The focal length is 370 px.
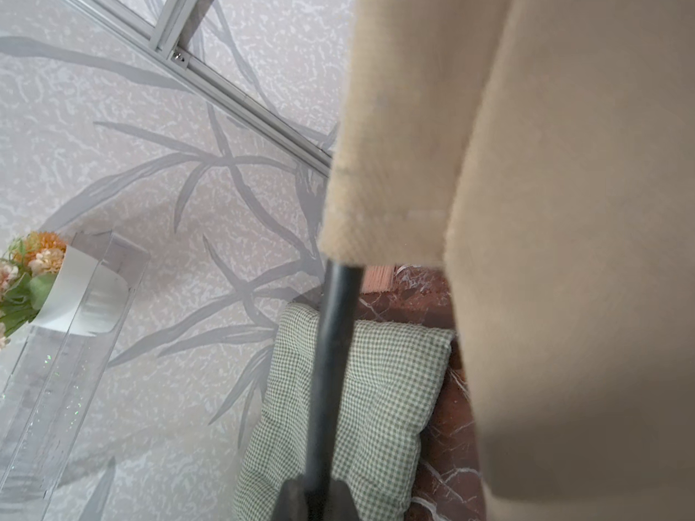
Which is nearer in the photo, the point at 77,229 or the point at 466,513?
the point at 466,513

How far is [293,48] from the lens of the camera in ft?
1.825

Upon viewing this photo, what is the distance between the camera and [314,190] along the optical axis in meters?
0.783

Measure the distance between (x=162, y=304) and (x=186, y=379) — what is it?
0.407 feet

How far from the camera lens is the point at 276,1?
19.57 inches

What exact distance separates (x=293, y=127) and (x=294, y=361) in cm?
40.9

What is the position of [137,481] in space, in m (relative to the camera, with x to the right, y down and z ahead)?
(-0.327, 0.320, 0.531)

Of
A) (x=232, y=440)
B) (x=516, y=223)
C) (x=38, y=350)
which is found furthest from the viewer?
(x=232, y=440)

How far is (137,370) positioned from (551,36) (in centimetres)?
63.2

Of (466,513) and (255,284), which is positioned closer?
(466,513)

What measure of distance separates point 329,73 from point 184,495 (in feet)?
2.207

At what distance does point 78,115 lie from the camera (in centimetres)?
51.7

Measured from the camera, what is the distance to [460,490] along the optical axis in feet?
1.274

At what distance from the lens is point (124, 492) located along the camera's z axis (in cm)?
51.9

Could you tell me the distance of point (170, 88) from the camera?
1.983ft

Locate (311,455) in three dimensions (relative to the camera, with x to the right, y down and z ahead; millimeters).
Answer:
(-8, 39, 77)

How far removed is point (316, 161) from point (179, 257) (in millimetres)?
326

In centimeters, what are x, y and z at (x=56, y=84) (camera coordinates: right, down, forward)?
(-41.4, -23.3, 50.2)

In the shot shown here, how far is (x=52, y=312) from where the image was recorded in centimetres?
38.5

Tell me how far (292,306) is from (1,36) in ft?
1.788

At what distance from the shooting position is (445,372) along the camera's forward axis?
452mm

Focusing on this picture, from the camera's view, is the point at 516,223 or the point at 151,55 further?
the point at 151,55

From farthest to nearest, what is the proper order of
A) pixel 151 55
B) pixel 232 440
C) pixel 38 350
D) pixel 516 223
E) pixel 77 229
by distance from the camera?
pixel 232 440
pixel 151 55
pixel 77 229
pixel 38 350
pixel 516 223
